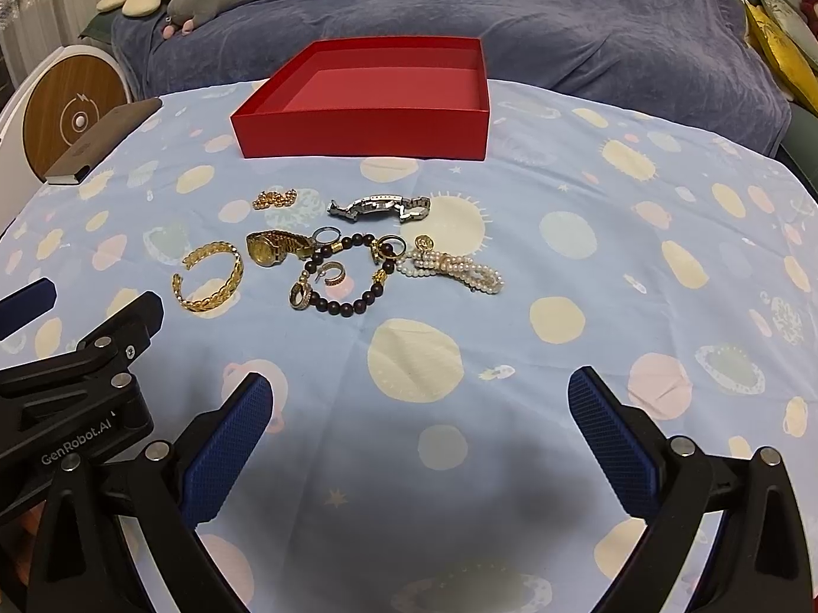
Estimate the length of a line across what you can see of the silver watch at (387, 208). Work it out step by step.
Real size ~ 7.7 cm
Edge pixels: (327, 207), (429, 209)
Size in pixels = sqrt((429 - 327)**2 + (209 - 207)**2) = 102 px
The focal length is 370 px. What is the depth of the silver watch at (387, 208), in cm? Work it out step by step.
Depth = focal length * real size / size in pixels = 370 * 7.7 / 102 = 27.9 cm
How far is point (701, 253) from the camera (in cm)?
24.2
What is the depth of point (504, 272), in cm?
23.4
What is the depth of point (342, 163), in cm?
31.3
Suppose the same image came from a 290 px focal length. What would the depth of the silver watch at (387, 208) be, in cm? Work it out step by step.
Depth = focal length * real size / size in pixels = 290 * 7.7 / 102 = 21.9 cm
